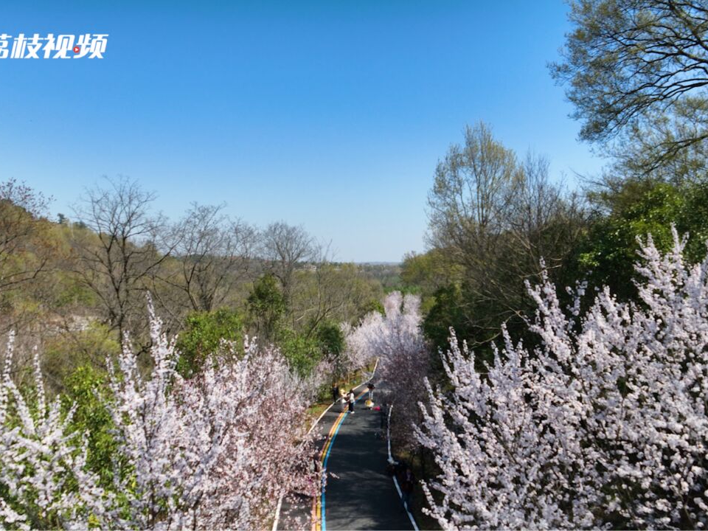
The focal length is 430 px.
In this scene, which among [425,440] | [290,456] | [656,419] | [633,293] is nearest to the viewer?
[656,419]

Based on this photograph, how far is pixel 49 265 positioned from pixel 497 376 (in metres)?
22.9

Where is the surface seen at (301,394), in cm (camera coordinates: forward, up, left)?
(2148, -644, 258)

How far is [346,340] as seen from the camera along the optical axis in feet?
121

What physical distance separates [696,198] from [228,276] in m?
25.2

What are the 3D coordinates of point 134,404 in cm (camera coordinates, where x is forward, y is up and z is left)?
(473, -149, 234)

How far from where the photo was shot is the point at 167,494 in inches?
176

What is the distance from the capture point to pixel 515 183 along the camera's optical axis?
51.8 ft

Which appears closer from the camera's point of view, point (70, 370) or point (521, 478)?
point (521, 478)

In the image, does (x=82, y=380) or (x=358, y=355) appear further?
(x=358, y=355)

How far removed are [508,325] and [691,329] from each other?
27.6 ft

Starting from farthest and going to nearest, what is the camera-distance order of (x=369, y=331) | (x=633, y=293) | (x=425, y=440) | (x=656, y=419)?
1. (x=369, y=331)
2. (x=633, y=293)
3. (x=425, y=440)
4. (x=656, y=419)

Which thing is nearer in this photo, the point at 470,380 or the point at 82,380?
the point at 470,380

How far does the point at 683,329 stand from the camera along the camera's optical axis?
493 cm

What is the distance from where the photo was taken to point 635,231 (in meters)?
8.38

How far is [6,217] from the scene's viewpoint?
17.1m

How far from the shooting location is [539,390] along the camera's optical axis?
550 cm

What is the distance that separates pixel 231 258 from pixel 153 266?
285 inches

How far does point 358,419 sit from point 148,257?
15.0 meters

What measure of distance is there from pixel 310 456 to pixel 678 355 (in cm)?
1404

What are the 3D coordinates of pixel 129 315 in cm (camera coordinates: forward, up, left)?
(2160, -244, 1095)

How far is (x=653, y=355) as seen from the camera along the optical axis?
548cm

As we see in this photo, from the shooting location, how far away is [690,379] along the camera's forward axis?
14.4 feet
